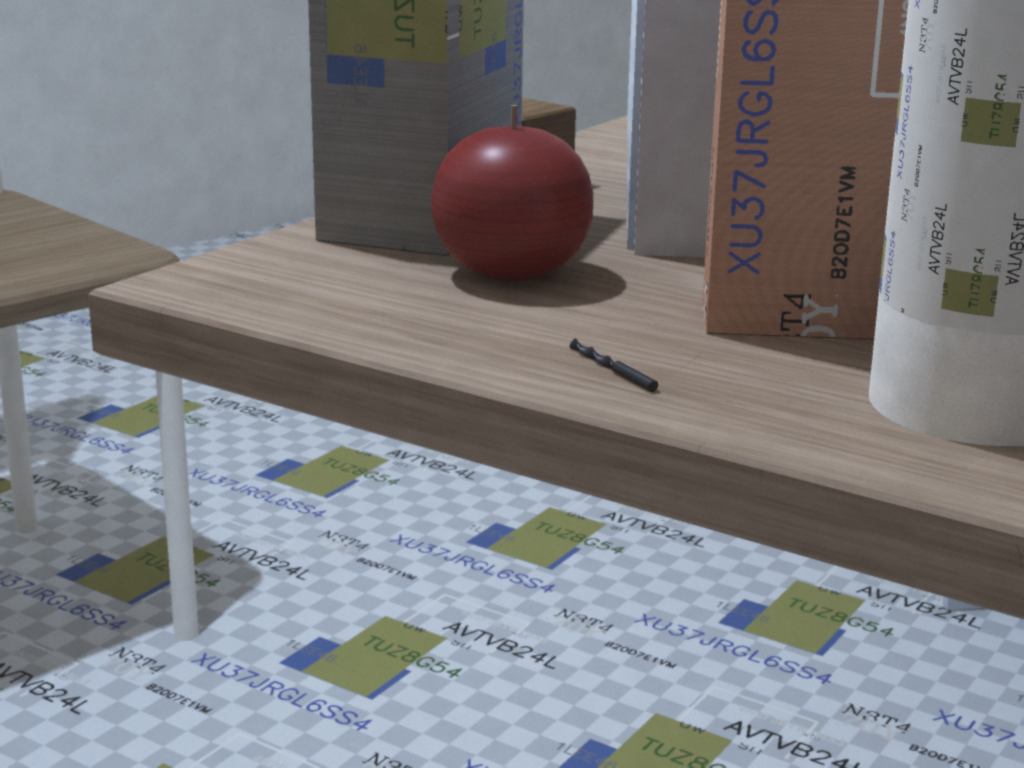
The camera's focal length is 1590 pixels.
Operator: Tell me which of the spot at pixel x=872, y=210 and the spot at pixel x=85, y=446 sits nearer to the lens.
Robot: The spot at pixel x=872, y=210.
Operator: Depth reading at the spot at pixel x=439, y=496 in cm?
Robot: Roughly 223.8 centimeters.
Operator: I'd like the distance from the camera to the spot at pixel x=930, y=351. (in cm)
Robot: Roughly 54.0 centimeters.
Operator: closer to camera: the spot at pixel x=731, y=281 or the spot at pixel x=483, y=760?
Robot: The spot at pixel x=731, y=281.
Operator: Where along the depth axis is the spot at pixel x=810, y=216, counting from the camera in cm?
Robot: Roughly 62.3 centimeters.
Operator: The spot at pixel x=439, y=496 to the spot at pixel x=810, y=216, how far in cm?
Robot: Roughly 164.4 centimeters.
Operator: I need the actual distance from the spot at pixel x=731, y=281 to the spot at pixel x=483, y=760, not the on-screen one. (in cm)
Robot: Roughly 110.3 centimeters.
